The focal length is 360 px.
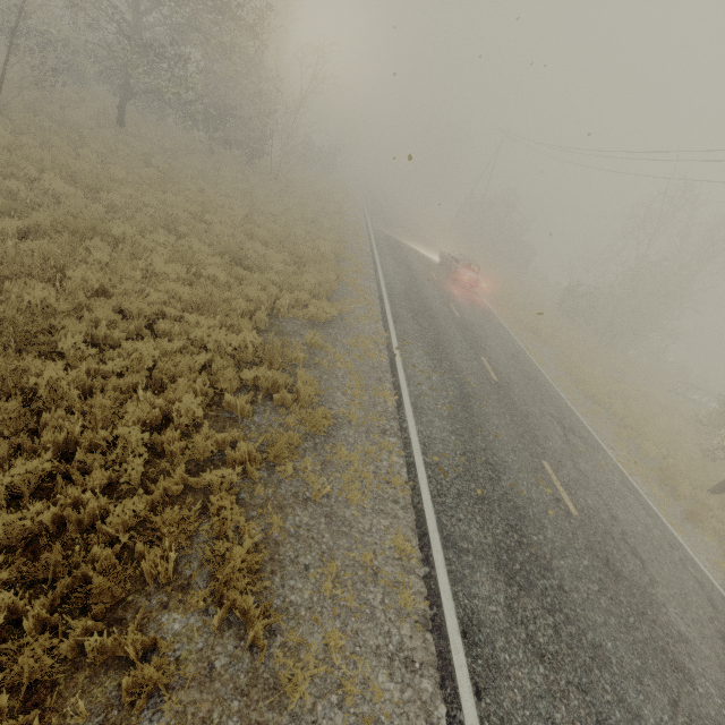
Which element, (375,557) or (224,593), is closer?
(224,593)

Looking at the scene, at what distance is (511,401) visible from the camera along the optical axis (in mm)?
11016

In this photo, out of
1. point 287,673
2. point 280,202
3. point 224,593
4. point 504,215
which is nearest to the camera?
point 287,673

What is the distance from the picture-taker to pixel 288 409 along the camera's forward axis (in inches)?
277

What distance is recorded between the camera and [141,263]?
28.4ft

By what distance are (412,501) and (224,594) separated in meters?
3.40

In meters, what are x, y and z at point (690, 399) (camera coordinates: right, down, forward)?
(22.21, 2.49, 24.55)

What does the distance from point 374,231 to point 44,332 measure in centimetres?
2160

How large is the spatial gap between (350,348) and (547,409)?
270 inches

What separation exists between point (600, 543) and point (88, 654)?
8283mm

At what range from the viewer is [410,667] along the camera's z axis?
427 centimetres

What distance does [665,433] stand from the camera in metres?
14.8

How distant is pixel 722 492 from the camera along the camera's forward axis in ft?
38.5

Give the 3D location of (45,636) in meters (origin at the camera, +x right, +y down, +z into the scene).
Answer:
(-2.75, 2.37, 3.15)

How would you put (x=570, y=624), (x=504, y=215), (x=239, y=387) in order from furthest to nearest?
(x=504, y=215), (x=239, y=387), (x=570, y=624)

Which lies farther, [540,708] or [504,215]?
[504,215]

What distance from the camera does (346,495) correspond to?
593 cm

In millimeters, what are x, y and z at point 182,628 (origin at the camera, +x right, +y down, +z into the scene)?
(-1842, 2725, 3719)

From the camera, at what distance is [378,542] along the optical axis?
548 centimetres

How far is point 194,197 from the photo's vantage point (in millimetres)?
14055
